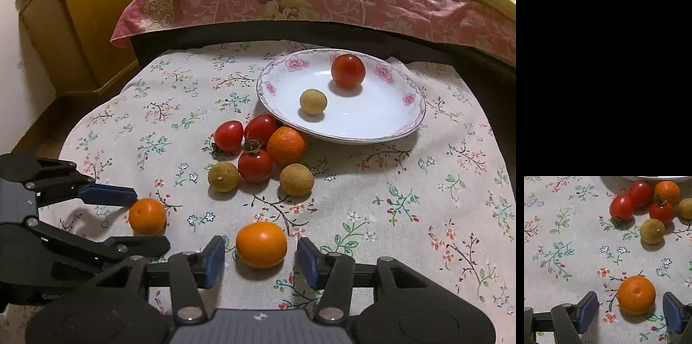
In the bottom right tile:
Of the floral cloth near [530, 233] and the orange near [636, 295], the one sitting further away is the floral cloth.
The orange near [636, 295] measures 0.030 m across.
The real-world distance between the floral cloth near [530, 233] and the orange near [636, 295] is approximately 0.157 m.
